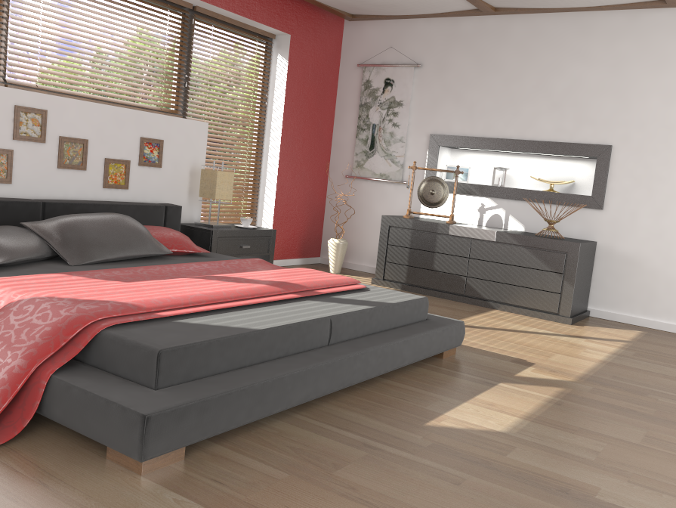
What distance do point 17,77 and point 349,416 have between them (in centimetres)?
313

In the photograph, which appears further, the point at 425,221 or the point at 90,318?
the point at 425,221

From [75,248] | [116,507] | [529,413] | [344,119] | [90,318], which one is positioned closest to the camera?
[116,507]

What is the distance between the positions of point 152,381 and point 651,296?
4.24 meters

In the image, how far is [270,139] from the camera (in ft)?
20.2

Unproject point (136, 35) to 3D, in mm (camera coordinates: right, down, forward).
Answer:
(-1456, -1581, 4866)

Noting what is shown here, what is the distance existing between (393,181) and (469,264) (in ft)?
4.45

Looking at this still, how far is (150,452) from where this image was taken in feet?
6.25

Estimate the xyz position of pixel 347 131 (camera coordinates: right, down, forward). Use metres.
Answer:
(0.10, -1.22, 6.62)

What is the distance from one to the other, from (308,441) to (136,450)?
61 centimetres

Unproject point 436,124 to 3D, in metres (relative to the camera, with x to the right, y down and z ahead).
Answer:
(0.90, -1.18, 6.07)

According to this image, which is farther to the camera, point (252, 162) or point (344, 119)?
point (344, 119)

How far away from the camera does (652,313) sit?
5.10 meters

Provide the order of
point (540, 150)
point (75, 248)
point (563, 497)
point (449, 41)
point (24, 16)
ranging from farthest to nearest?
point (449, 41) → point (540, 150) → point (24, 16) → point (75, 248) → point (563, 497)

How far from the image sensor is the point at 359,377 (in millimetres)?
2803

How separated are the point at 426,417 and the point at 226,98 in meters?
3.95

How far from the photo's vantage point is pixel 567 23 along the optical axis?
17.6 feet

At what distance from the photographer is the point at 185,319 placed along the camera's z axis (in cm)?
252

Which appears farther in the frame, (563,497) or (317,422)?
(317,422)

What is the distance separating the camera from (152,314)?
8.07 feet

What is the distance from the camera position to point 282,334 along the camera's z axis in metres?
2.58

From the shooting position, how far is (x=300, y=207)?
21.2 ft

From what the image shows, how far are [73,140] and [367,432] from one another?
9.55 ft
